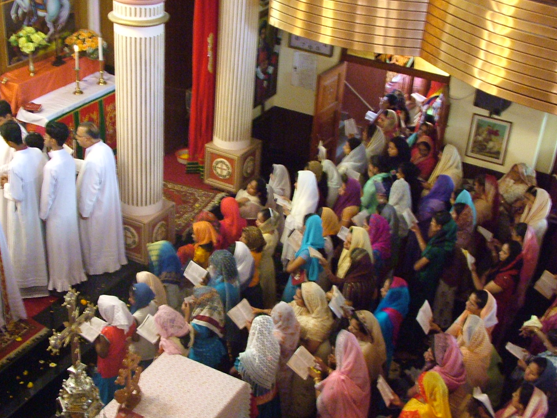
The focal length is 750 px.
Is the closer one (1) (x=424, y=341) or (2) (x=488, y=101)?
(1) (x=424, y=341)

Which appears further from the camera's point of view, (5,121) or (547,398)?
(5,121)

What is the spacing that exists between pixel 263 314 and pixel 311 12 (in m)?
2.30

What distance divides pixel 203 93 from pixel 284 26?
418cm

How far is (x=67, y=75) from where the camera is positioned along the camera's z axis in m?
9.94

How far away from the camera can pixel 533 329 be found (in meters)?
6.10

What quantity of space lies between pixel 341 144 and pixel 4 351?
6435 millimetres

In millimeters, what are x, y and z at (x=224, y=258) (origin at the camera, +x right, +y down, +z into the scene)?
(-450, 413, 6189)

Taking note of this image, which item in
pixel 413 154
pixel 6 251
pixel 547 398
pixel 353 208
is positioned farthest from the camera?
pixel 413 154

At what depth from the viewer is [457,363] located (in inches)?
213

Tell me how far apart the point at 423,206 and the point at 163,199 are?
2.89m

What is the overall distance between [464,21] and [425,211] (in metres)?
3.69

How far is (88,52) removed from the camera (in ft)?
33.7

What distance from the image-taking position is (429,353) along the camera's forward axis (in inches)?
219

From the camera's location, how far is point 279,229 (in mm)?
8360

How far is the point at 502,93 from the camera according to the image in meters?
4.43

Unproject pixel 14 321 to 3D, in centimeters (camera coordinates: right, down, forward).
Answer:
(-245, 104, 683)

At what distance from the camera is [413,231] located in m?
7.66

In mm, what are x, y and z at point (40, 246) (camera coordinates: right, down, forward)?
(-2307, 363, 7184)

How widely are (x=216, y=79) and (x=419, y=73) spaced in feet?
8.65

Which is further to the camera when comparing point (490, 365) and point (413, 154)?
point (413, 154)

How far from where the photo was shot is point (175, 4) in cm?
1079

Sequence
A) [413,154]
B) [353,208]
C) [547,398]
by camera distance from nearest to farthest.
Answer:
[547,398], [353,208], [413,154]
